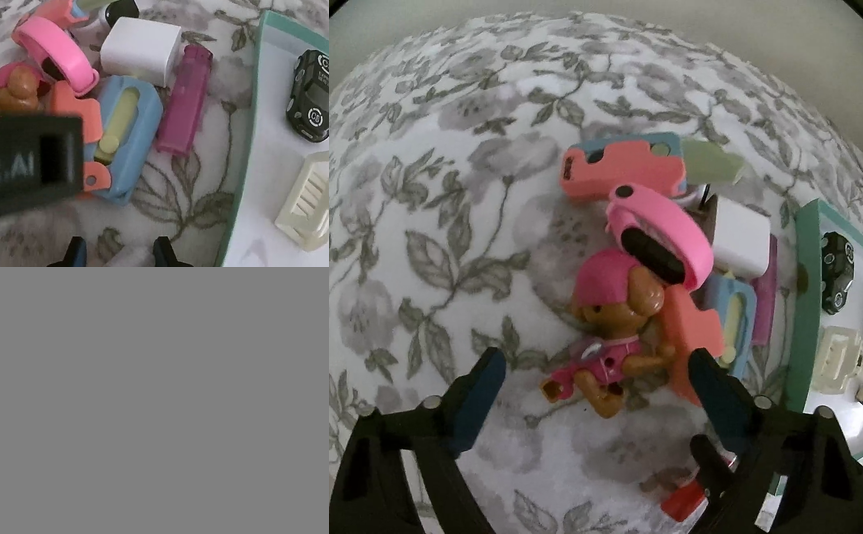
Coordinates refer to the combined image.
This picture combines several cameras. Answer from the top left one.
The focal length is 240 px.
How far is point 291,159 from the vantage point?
140 millimetres

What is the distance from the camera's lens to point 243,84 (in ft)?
0.538

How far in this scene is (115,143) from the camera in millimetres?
123

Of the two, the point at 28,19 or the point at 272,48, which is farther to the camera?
the point at 272,48

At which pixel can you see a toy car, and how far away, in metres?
(313, 95), 0.135 metres

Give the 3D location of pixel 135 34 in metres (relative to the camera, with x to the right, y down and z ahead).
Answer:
(-0.015, -0.063, 0.145)

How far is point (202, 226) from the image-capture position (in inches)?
4.89

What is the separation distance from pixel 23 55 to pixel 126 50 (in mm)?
98

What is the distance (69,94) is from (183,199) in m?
0.087

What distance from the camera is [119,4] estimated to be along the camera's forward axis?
0.160 m

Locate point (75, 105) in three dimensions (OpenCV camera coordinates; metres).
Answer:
(-0.048, -0.016, 0.128)

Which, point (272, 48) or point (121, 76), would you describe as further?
point (272, 48)

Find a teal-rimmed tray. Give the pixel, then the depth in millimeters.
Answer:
(275, 132), 147 millimeters

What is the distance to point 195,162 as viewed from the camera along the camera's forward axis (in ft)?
0.456

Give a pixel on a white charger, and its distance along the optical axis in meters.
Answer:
[140, 49], 0.140 meters

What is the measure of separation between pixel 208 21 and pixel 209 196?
0.142m

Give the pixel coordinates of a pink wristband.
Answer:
(57, 59)

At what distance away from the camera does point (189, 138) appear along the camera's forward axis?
13.6cm

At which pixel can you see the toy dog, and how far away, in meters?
[16,91], 0.118 meters

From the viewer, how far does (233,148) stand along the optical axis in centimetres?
14.4

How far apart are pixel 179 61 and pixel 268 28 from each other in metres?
0.080

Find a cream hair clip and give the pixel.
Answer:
(318,201)

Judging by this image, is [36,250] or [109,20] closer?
[36,250]
